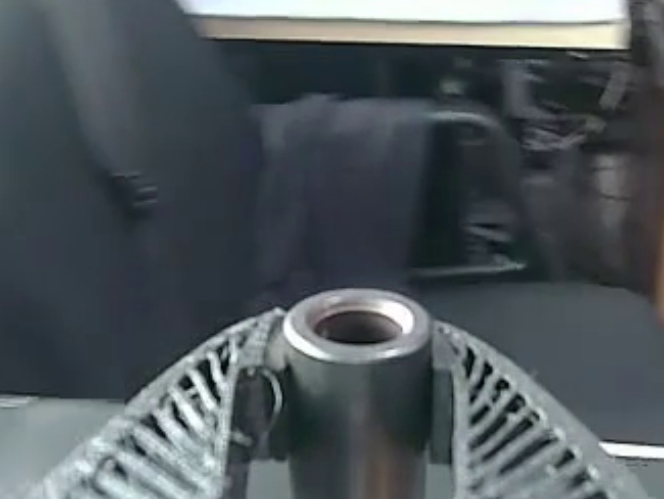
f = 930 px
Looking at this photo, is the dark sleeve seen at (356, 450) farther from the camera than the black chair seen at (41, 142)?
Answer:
No
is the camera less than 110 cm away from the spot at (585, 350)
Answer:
Yes
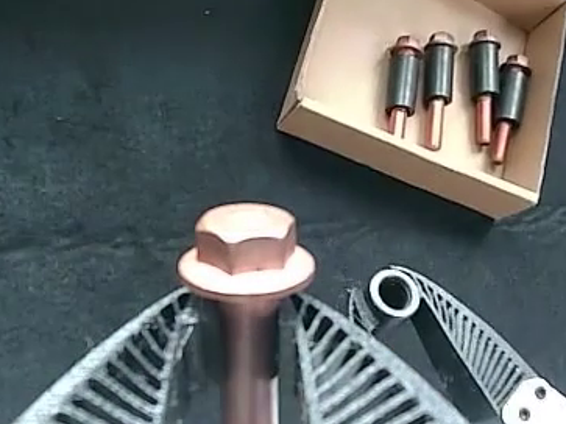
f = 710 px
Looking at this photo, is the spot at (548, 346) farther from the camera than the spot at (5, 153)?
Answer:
Yes
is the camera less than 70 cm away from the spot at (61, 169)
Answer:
Yes
